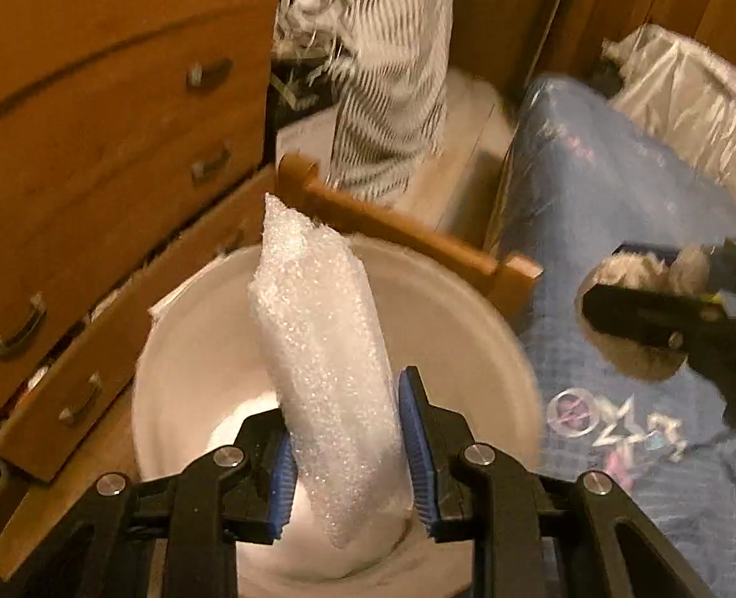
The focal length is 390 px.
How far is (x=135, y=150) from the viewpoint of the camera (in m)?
0.444

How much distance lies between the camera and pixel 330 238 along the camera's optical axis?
0.103 metres

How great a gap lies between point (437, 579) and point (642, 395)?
0.241 metres

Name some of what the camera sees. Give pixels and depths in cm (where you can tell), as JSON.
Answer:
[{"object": "white bucket", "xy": [186, 352], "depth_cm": 23.2}, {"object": "cloth wad", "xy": [634, 359]}]

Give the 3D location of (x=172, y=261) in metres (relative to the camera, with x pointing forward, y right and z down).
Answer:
(0.627, -0.341, -0.065)

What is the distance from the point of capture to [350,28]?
84.7 cm

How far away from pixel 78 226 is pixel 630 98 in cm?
166.1

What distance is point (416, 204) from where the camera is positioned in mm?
1207

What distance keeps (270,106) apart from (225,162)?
15.8 cm

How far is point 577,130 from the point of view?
0.660 m

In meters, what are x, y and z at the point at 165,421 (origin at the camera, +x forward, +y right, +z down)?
(0.206, -0.121, 0.074)

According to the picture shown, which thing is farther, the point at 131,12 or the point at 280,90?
the point at 280,90

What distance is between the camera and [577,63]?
149.0cm

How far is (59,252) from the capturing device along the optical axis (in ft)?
1.285

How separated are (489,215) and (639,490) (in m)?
1.164

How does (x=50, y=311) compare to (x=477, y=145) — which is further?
(x=477, y=145)

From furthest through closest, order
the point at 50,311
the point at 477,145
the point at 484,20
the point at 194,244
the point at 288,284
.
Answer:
the point at 484,20 → the point at 477,145 → the point at 194,244 → the point at 50,311 → the point at 288,284

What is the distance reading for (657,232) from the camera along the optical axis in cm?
49.3
